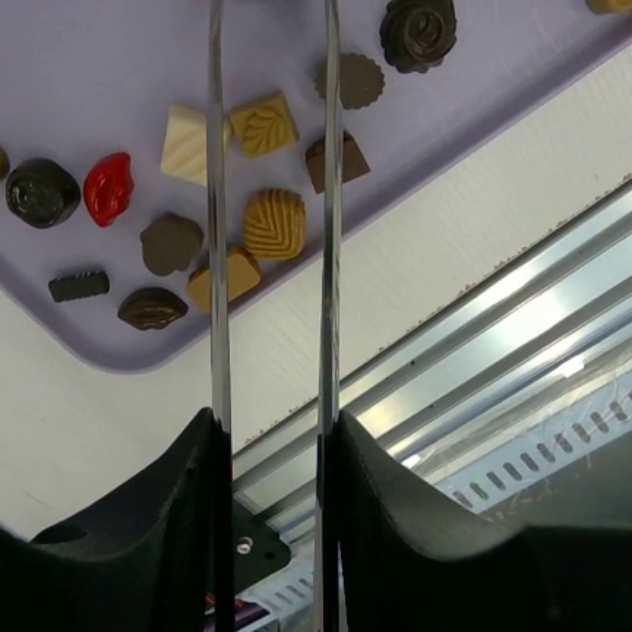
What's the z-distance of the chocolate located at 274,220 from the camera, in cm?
around 23.7 cm
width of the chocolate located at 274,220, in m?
around 0.026 m
